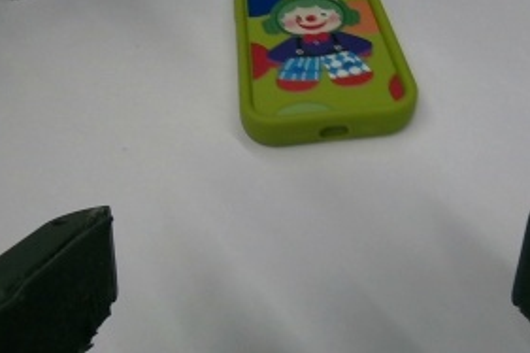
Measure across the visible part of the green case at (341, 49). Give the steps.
Physical span ≈ 7.3 cm
Opposite edges: (239, 55), (399, 46)
Apparent span = √((399 − 239)² + (55 − 46)²) = 160 px
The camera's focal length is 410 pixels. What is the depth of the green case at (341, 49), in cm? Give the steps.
Depth = focal length × physical span ÷ apparent span = 410 × 7.3 ÷ 160 = 18.7 cm
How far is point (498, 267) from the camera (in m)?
0.137
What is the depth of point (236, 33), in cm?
20.3
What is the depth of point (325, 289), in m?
0.138
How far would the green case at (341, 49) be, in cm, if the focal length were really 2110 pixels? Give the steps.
Depth = focal length × physical span ÷ apparent span = 2110 × 7.3 ÷ 160 = 96.3 cm
